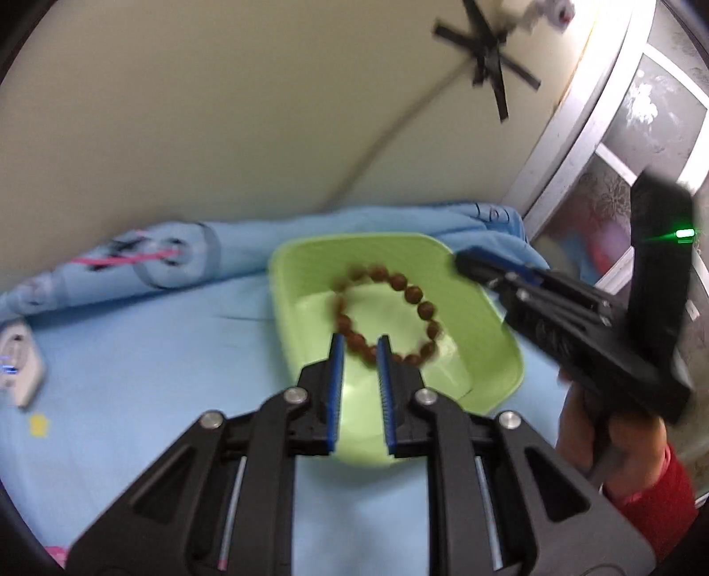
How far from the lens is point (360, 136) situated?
0.229 m

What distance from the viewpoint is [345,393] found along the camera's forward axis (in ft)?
0.642

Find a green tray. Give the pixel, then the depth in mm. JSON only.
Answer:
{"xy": [305, 266], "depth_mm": 225}

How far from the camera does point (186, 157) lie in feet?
0.523

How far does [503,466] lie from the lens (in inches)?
2.02

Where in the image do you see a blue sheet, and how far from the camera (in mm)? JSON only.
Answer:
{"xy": [132, 355], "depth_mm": 154}

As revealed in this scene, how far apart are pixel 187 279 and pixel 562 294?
281mm

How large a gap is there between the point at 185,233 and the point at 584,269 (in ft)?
2.098

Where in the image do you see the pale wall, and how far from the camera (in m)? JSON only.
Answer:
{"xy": [221, 111], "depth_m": 0.148}

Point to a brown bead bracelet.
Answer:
[414, 293]

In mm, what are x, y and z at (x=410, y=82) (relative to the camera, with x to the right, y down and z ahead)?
(48, -182, 199)

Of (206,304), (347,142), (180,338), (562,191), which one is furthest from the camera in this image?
(562,191)

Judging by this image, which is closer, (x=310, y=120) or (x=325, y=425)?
(x=325, y=425)

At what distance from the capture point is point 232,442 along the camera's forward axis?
63 mm

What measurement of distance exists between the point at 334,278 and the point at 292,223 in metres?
0.063

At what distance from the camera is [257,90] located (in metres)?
0.150

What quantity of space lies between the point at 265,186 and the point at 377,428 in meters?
0.220

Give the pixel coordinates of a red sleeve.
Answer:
[656,501]

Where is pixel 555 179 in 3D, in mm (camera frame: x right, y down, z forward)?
(386, -200, 404)

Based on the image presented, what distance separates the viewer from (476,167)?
352 mm

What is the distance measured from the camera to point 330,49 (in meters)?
0.146

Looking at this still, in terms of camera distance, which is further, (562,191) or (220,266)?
(562,191)
